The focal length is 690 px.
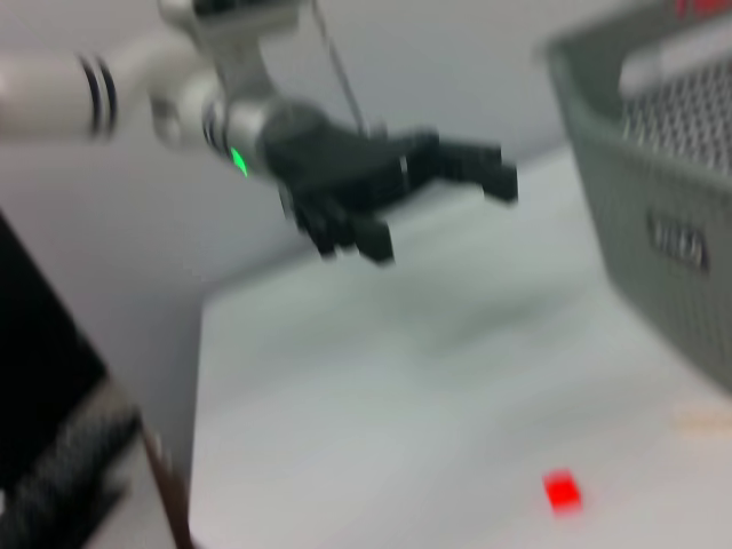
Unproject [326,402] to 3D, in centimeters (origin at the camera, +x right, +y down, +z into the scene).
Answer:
(-3.6, 9.5, 53.3)

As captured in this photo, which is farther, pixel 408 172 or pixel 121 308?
pixel 121 308

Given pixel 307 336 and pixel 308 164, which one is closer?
pixel 308 164

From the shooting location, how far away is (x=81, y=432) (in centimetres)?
103.0

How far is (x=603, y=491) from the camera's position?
14.48 inches

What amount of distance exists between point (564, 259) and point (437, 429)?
0.218 m

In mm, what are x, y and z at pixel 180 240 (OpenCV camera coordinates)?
(-221, -43, 799)

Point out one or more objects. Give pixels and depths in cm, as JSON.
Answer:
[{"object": "bin", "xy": [663, 206], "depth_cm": 35.7}, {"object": "red block", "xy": [561, 491], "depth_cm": 37.6}]

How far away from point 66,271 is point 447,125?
470 mm

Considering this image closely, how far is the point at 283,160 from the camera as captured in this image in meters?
0.426

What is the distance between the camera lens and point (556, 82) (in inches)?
16.90

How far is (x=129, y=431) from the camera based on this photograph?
1.021 m

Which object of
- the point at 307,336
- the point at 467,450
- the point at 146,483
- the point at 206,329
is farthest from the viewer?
the point at 146,483

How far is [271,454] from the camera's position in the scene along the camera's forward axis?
1.637ft

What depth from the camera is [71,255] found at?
784mm

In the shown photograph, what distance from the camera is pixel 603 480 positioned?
0.373m

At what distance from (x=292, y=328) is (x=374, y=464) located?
0.790 ft

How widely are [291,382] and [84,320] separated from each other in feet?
1.184
